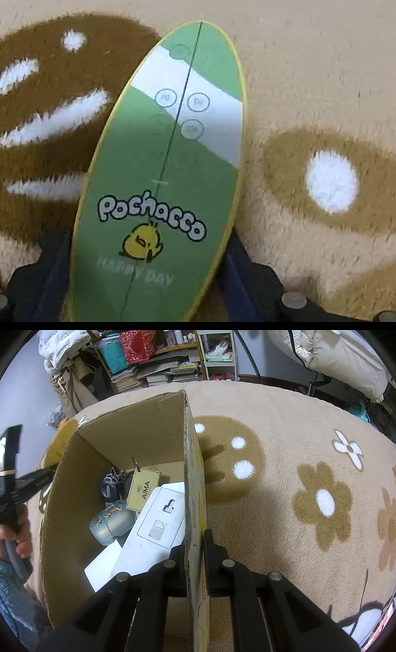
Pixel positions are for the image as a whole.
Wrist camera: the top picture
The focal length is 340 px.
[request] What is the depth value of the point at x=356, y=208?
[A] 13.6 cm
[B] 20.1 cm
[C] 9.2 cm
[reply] [A] 13.6 cm
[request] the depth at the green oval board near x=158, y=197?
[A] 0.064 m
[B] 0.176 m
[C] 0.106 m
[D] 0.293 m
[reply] [C] 0.106 m
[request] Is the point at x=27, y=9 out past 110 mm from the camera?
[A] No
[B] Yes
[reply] [B] Yes
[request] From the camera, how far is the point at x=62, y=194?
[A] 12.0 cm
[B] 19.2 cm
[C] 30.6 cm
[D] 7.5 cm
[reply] [A] 12.0 cm
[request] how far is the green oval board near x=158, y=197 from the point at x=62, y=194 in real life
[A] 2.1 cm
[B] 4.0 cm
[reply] [B] 4.0 cm
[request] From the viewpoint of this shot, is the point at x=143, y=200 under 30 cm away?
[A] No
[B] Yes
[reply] [B] Yes
